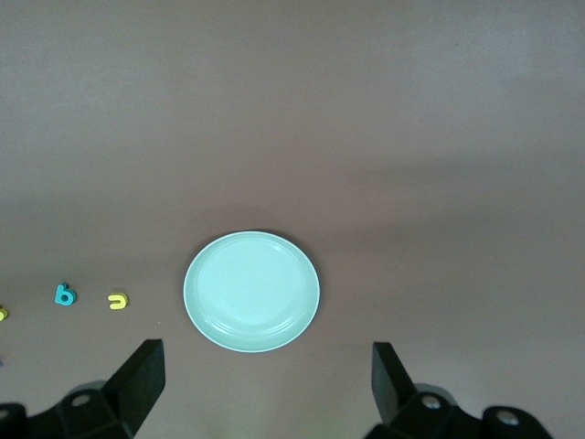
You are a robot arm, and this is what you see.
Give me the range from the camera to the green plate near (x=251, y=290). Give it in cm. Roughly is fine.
54

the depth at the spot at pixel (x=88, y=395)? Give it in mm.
108

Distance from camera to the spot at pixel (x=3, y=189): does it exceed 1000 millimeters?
No

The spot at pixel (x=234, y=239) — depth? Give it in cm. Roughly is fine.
51

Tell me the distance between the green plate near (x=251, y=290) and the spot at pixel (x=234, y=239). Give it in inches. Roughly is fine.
3

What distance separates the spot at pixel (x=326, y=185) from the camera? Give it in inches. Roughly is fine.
20

